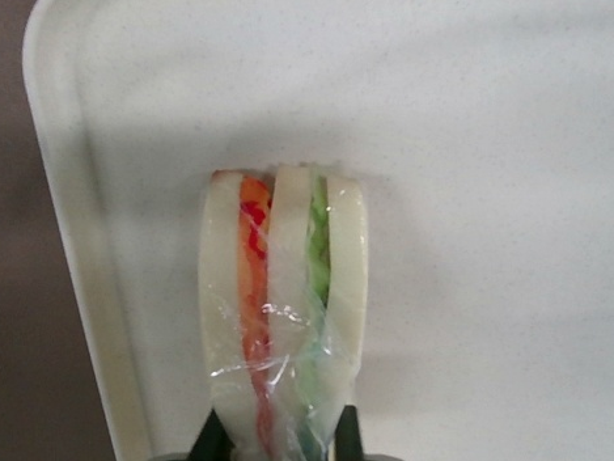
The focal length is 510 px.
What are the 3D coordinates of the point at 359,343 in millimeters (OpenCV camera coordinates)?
(15, 32, 140)

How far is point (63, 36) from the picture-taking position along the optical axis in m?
0.16

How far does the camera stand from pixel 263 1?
159 mm

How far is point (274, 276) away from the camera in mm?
134

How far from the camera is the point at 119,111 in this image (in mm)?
170

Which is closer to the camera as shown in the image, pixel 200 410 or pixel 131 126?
pixel 131 126

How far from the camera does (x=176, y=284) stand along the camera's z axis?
0.19m

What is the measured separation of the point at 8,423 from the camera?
0.704ft

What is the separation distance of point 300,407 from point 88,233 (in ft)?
0.33

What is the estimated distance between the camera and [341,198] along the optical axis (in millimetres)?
150

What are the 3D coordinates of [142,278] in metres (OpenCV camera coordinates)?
(-0.061, 0.018, 0.188)

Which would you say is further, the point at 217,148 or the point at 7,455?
the point at 7,455

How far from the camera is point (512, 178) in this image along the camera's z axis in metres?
0.17

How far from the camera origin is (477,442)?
0.20 m

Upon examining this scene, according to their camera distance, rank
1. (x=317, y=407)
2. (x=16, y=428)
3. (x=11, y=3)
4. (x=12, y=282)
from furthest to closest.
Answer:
(x=16, y=428), (x=12, y=282), (x=11, y=3), (x=317, y=407)

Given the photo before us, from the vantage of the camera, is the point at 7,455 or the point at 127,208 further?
the point at 7,455

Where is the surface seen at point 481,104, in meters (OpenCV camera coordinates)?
(0.056, -0.040, 0.165)

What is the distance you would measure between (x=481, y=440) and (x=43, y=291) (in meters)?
0.18

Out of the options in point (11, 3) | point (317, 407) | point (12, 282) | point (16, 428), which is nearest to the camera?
point (317, 407)

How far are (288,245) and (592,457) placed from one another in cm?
17.2

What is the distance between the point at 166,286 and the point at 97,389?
60mm

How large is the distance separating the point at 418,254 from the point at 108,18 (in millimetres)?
126

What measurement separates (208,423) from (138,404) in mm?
79
